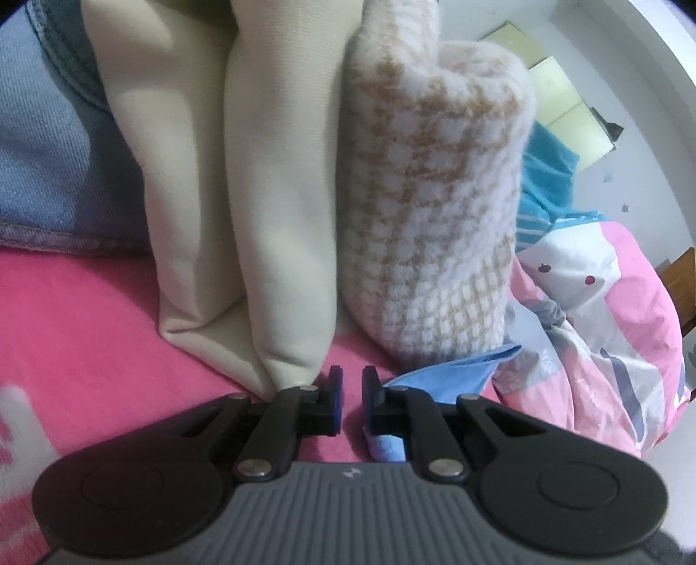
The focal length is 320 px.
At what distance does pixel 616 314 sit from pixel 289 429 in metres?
0.661

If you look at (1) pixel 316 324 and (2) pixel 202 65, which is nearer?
(2) pixel 202 65

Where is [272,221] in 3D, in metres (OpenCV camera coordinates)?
(-0.022, -0.021, 0.088)

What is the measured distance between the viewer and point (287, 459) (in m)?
0.064

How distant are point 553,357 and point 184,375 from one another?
0.506 m

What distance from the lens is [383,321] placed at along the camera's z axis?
181mm

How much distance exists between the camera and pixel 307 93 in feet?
0.224

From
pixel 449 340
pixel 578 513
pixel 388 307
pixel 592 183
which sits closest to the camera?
pixel 578 513

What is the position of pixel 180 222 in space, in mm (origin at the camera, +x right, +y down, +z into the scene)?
(-47, -20, 80)

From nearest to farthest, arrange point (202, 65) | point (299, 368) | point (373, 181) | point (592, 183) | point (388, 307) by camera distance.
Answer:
1. point (202, 65)
2. point (373, 181)
3. point (299, 368)
4. point (388, 307)
5. point (592, 183)

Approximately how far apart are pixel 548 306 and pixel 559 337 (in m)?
0.060

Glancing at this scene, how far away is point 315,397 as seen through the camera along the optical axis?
0.100 meters

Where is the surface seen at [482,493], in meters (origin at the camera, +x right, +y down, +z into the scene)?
(0.025, 0.037, 0.049)

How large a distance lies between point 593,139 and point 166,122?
2310 mm

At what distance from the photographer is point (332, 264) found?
12.6cm

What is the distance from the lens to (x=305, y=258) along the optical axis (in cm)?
10.6

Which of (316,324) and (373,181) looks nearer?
(373,181)

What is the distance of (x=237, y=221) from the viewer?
85mm

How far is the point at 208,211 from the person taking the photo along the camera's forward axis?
0.272 feet

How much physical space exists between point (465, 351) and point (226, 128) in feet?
0.651

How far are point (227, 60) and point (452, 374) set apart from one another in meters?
0.199

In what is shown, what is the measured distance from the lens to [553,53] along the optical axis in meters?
1.585

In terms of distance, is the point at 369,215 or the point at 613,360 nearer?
the point at 369,215
